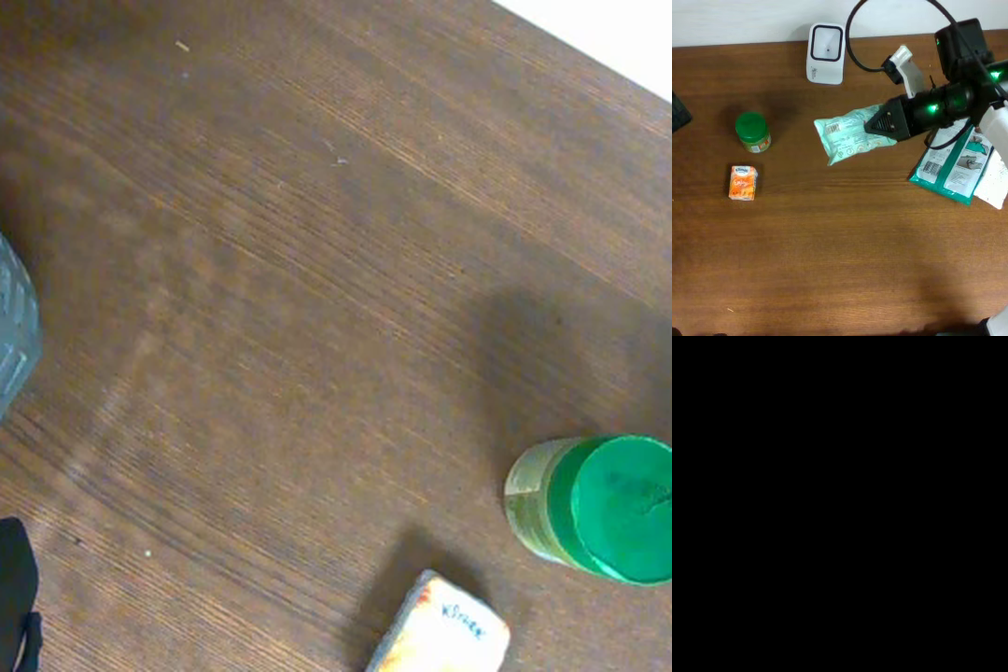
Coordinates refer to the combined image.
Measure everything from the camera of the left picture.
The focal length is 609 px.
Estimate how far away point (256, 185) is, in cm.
37.7
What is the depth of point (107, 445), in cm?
33.3
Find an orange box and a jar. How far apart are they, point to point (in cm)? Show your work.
Orange box: at (439, 632), depth ~ 30.5 cm
Jar: at (607, 504), depth ~ 27.1 cm
Gap in the image plane ~ 10.2 cm
Depth gap = 30.5 - 27.1 = 3.4 cm
Total distance = sqrt(gap in the image plane**2 + depth gap**2) = sqrt(10.2**2 + 3.4**2) = 10.8 cm
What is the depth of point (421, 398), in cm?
35.9
